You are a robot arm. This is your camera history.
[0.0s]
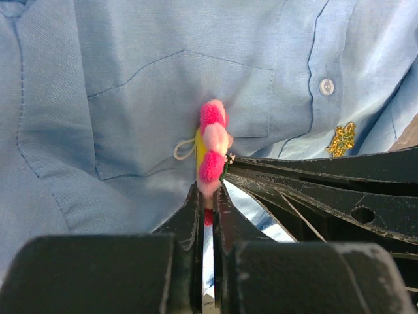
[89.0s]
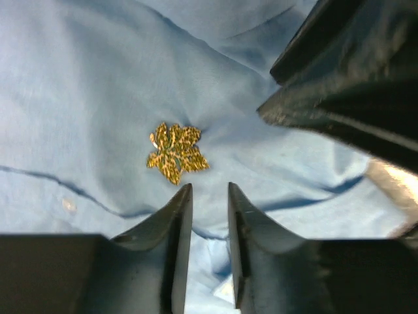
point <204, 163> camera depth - 180 mm.
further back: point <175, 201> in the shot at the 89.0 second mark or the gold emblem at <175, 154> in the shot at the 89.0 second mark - The gold emblem at <175, 154> in the shot at the 89.0 second mark.
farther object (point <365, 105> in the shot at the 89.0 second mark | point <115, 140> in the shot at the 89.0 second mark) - Point <115, 140> in the shot at the 89.0 second mark.
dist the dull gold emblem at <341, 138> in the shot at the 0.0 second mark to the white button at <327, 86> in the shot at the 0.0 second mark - 79 mm.
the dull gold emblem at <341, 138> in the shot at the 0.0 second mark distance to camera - 251 mm.
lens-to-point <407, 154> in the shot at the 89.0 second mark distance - 90 mm.
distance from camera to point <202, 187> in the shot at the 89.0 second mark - 187 mm.
